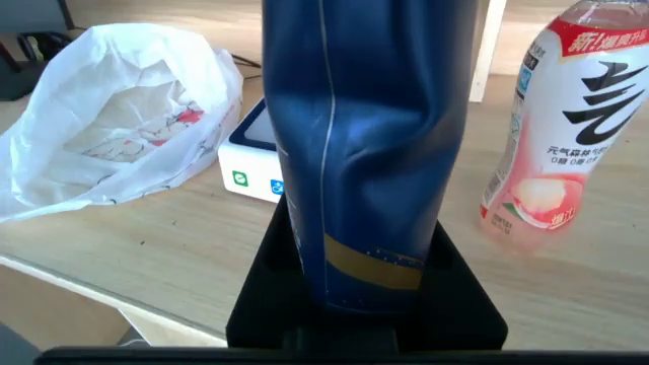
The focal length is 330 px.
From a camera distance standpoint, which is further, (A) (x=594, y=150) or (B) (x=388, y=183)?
(A) (x=594, y=150)

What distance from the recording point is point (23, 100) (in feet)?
2.17

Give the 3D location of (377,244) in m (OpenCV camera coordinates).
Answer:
(0.010, 0.011, 0.061)

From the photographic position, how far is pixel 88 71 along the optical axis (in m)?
0.50

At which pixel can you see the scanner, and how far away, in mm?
(254,161), 319 mm

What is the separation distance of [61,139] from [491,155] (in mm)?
552

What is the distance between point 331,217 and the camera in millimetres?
58

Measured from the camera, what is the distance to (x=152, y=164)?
1.242 feet

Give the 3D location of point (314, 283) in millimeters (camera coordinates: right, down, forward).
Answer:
(-1, 20, 68)

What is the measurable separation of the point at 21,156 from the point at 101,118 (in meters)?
0.14

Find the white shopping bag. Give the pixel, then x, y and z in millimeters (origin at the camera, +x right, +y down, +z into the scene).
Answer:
(122, 101), at (-327, -139, 551)

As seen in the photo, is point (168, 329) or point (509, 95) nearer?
point (168, 329)

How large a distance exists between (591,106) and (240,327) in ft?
0.70

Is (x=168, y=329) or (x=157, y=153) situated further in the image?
(x=157, y=153)

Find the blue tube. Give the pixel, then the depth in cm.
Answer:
(369, 142), 5.0 cm

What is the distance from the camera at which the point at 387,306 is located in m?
0.07

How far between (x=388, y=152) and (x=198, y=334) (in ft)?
0.87

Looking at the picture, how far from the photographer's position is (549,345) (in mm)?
226

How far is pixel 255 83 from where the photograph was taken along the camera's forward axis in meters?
0.60

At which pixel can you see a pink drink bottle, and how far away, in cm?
(557, 132), 20.0 cm

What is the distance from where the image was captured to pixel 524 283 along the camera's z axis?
258 millimetres
